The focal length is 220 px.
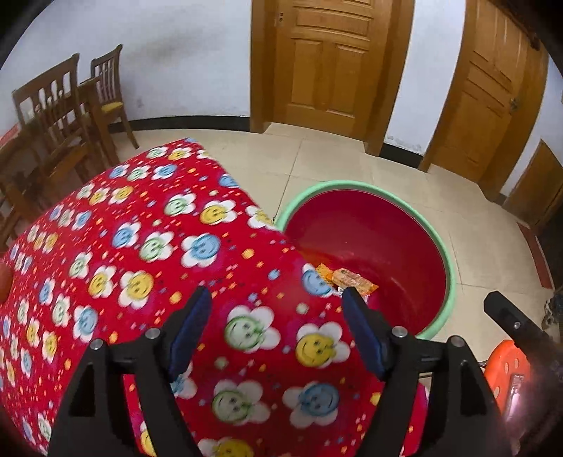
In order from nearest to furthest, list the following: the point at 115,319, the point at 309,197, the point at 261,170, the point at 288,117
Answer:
1. the point at 115,319
2. the point at 309,197
3. the point at 261,170
4. the point at 288,117

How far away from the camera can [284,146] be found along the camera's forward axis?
1419 mm

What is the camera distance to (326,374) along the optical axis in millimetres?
128

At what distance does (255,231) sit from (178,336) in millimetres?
143

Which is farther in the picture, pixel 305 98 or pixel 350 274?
pixel 305 98

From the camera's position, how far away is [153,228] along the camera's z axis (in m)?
0.204

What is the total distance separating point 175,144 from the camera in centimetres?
32.5

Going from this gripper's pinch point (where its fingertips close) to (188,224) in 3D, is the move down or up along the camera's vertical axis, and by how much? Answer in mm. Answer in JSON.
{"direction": "up", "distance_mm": 43}

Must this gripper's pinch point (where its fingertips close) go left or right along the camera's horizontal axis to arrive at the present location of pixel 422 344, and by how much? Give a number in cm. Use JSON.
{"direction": "right", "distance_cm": 5.7}

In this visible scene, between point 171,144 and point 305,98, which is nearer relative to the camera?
point 171,144

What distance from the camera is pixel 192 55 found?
109.5 centimetres

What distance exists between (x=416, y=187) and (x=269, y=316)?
147.6 centimetres

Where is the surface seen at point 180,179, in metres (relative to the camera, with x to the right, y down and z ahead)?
(-0.130, -0.070, 0.259)

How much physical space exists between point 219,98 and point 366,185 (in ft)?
5.054

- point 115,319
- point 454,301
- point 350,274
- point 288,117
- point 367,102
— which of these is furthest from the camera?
point 288,117

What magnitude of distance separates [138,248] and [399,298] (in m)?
0.395

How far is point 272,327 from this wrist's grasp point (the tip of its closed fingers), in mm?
41

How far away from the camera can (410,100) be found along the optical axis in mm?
1028

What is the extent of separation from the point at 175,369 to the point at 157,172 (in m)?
0.287

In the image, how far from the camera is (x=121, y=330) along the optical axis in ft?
0.439

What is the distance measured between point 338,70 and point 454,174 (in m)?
1.338

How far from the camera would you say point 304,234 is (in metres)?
0.335

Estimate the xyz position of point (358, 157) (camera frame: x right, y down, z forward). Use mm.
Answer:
(560, -527, 1390)

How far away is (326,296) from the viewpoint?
0.169 metres

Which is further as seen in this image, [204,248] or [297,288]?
[204,248]

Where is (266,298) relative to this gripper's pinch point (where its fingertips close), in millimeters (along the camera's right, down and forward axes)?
(-9, 17, 33)

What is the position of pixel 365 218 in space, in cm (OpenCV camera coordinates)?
(14.3, -2.2, 33.7)
